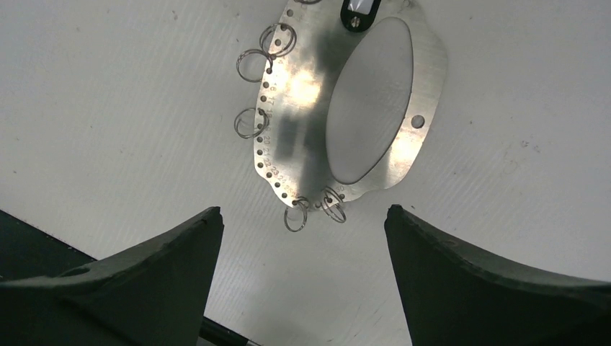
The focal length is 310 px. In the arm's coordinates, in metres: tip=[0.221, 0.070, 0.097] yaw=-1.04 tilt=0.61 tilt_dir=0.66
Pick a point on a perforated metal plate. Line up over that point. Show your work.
Perforated metal plate: at (291, 163)
Going straight down, the gripper lands at: (315, 167)
Offset right in the picture ≈ -0.018 m
Offset up in the picture ≈ 0.003 m
Picture right, in the arm's axes = (cos(yaw), sin(yaw)) = (cos(-1.04), sin(-1.04)) = (0.506, -0.862)
Picture up, in the arm's axes = (-sin(yaw), cos(yaw)) = (0.862, 0.506)
Move = offset right · picture right + offset up · picture up = -0.018 · (0.506, -0.862) + 0.003 · (0.862, 0.506) = (-0.007, 0.017) m
Goal = tip + move = (0.221, 0.070) + (-0.007, 0.017) = (0.214, 0.087) m
Length of the move = √((-0.007)² + 0.017²) = 0.018 m
Lined up before the move (within 0.02 m)? 0.018 < 0.02, so yes
